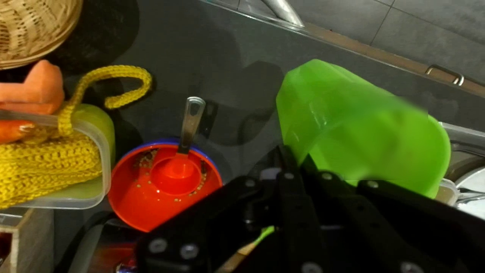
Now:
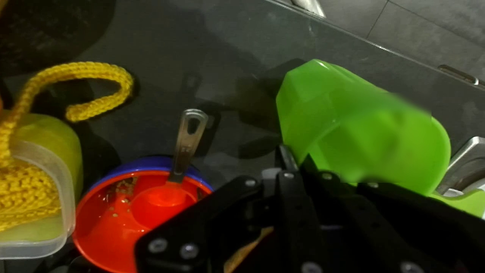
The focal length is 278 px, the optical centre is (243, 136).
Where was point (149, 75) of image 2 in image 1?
[163, 74]
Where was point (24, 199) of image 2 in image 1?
[77, 162]
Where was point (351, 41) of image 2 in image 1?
[317, 45]
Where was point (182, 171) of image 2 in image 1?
[187, 145]
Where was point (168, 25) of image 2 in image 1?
[176, 37]
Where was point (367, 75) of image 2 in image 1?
hidden
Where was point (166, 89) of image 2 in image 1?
[176, 85]
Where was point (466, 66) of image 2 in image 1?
[475, 66]
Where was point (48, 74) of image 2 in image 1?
[94, 74]
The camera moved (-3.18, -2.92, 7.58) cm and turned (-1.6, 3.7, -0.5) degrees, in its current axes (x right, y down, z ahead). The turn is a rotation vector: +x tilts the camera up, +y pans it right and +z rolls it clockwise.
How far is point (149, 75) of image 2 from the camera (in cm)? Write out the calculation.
Same point in image 1: (163, 74)
Lens distortion: small
Corrected for the turn = (163, 74) rotated by (1.6, -3.7, 0.5) degrees = (143, 64)
Shift in y = 64 − 75 = -11 px
Pixels from centre = 64 − 136 = -72 px
Depth = (focal length × move down − pixels from centre × move ahead) / shift = (278 × (-2.92) − (-72) × 7.58) / (-11) = (-811.76 − (-545.76)) / (-11) = -266 / (-11) = 24.2 cm
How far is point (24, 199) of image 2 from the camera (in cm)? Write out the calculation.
Same point in image 1: (77, 162)
Lens distortion: small
Corrected for the turn = (77, 162) rotated by (1.6, -3.7, 0.5) degrees = (52, 154)
Shift in y = 154 − 199 = -45 px
Pixels from centre = 154 − 136 = 18 px
Depth = (focal length × move down − pixels from centre × move ahead) / shift = (278 × (-2.92) − 18 × 7.58) / (-45) = (-811.76 − 136.44) / (-45) = -948.2 / (-45) = 21.1 cm
